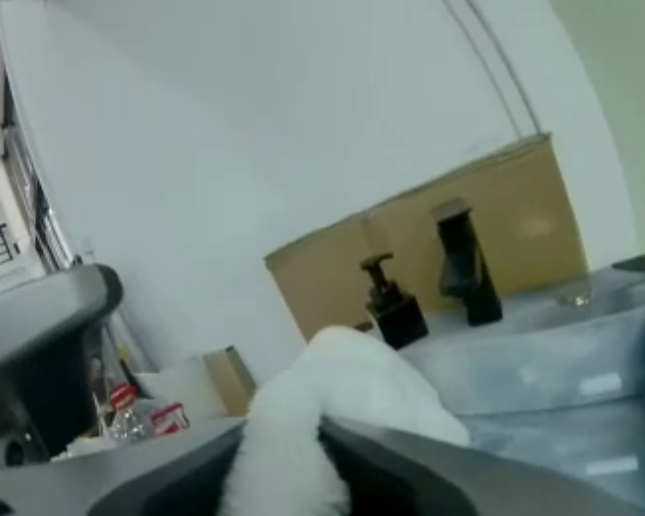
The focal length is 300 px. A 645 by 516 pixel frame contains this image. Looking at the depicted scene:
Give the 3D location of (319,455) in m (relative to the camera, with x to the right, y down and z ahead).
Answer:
(0.000, 0.069, 0.093)

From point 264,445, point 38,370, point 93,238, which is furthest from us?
point 93,238

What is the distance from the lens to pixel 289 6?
0.460m

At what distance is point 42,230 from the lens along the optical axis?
2.889 meters

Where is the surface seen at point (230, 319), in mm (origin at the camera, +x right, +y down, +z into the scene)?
(-290, 195, 897)

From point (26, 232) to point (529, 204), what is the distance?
5.881 m

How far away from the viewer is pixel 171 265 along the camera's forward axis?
3.174 feet

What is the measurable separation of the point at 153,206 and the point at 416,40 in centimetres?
88.4

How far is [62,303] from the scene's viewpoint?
10.6cm

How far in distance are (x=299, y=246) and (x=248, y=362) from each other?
529 mm

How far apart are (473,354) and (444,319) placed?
0.089 m

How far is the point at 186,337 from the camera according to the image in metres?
1.108

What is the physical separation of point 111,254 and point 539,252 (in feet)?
5.161

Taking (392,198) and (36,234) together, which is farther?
(36,234)

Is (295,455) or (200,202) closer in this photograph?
(295,455)

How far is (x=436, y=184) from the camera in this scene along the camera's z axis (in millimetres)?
451

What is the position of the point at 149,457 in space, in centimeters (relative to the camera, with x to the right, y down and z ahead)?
(-4.7, 5.6, 6.4)

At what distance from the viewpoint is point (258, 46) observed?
520 mm

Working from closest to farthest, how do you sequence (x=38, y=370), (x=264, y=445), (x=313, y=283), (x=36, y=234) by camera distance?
1. (x=264, y=445)
2. (x=38, y=370)
3. (x=313, y=283)
4. (x=36, y=234)

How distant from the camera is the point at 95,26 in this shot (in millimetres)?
719

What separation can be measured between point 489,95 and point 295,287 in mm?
528

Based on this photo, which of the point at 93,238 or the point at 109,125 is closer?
the point at 109,125

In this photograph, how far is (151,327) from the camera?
1.282 metres
